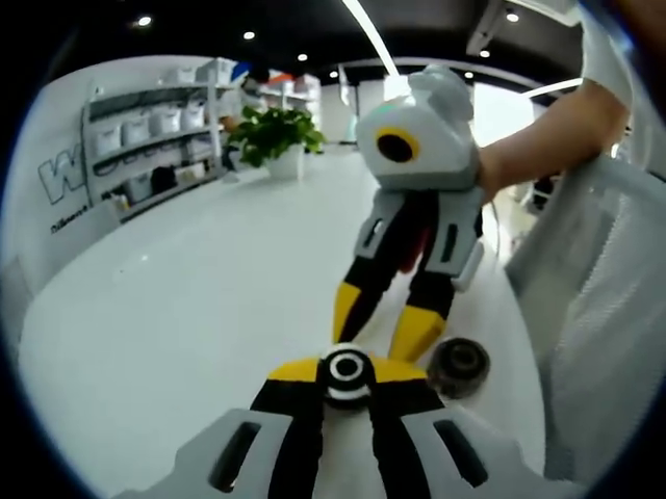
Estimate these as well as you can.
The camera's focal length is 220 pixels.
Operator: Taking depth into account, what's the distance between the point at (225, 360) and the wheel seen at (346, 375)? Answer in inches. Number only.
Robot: 3.9
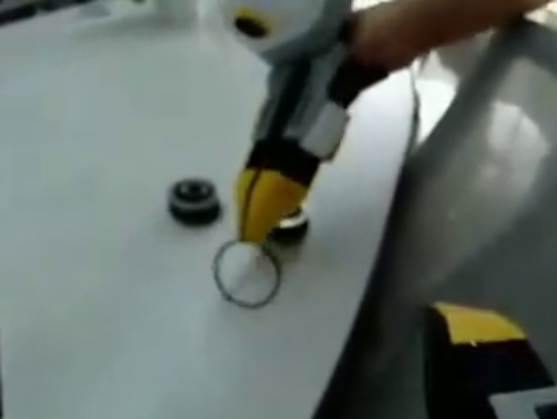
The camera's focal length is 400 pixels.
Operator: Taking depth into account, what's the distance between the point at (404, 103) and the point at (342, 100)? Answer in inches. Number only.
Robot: 14.4
